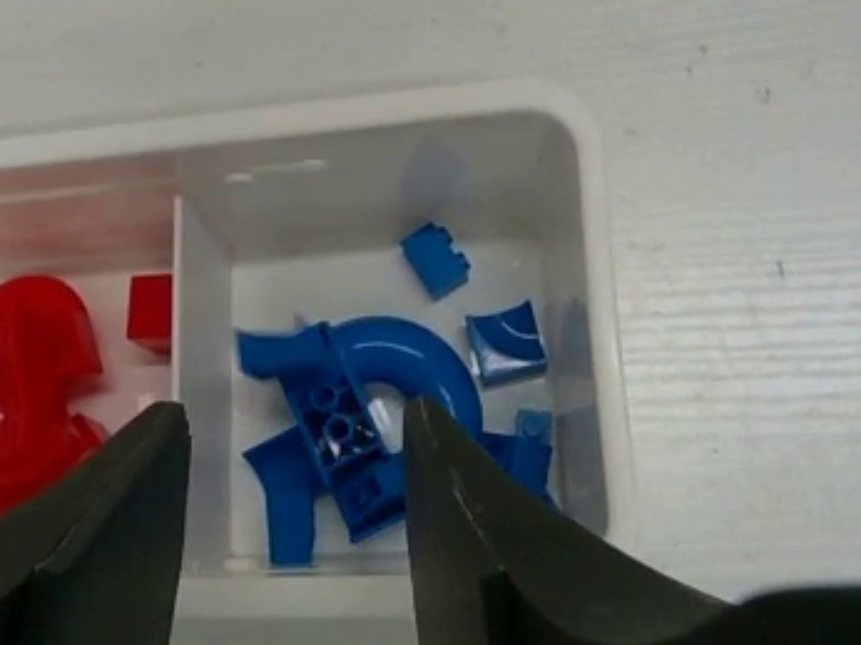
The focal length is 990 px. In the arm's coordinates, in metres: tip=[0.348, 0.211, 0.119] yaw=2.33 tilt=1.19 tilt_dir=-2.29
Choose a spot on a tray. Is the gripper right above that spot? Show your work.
Tray: pixel (376, 135)
Where the gripper would land: (376, 473)
Offset right in the picture ≈ 0.008 m
Offset up in the picture ≈ 0.062 m
Picture right, in the arm's axes = (cos(yaw), sin(yaw)) = (cos(2.33), sin(2.33)) = (-0.688, 0.725)
Picture up, in the arm's axes = (-sin(yaw), cos(yaw)) = (-0.725, -0.688)
Move = offset right × picture right + offset up × picture up = 0.008 × (-0.688, 0.725) + 0.062 × (-0.725, -0.688) = (-0.050, -0.037) m
Target = tip + move = (0.348, 0.211) + (-0.050, -0.037) = (0.298, 0.174) m
Distance to move = √((-0.050)² + (-0.037)²) = 0.062 m
Lined up (within 0.02 m)? 0.062 ≥ 0.02, so no
